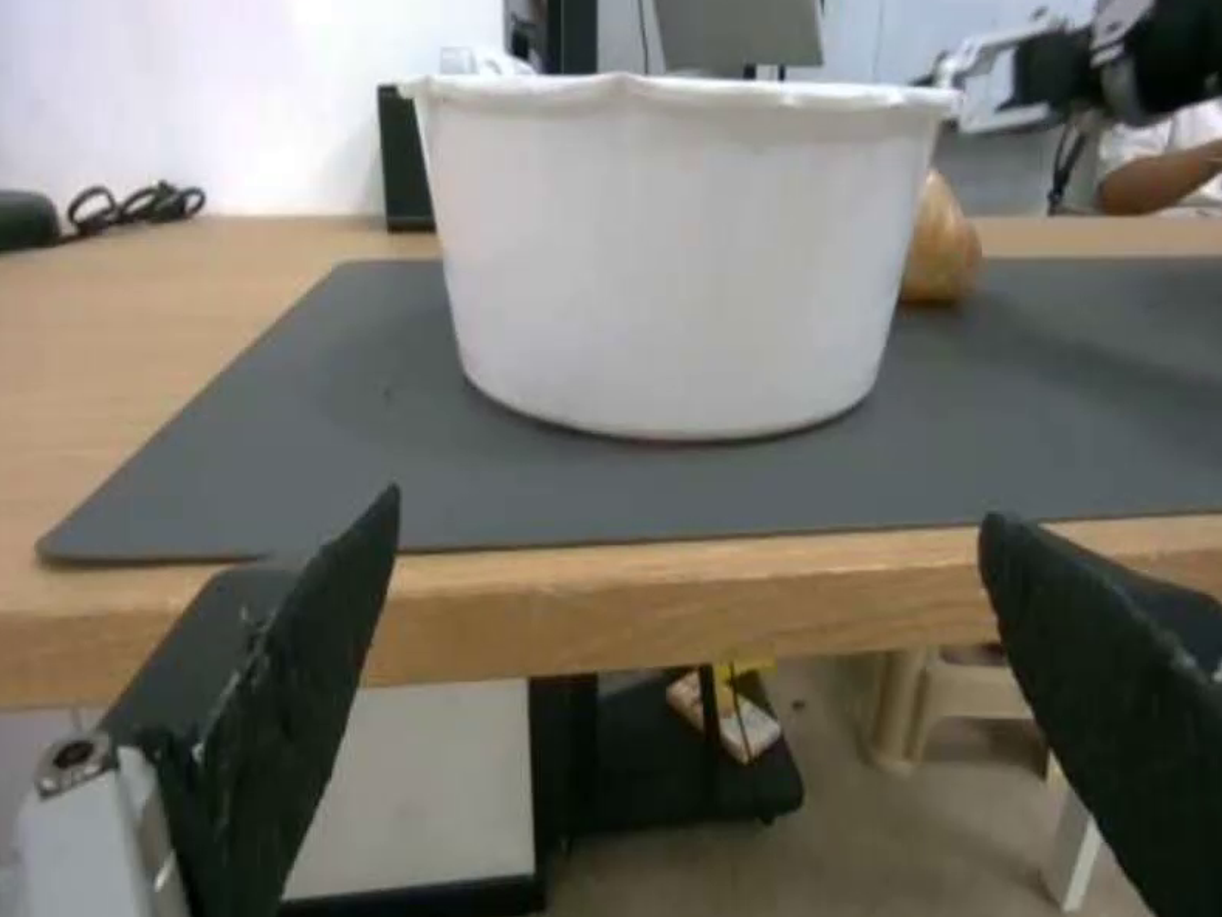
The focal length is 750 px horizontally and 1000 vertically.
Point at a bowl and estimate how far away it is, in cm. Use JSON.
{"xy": [677, 256], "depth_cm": 25.3}
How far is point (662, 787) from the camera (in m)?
1.255
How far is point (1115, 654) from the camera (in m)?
0.093
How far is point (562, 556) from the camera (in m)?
0.241
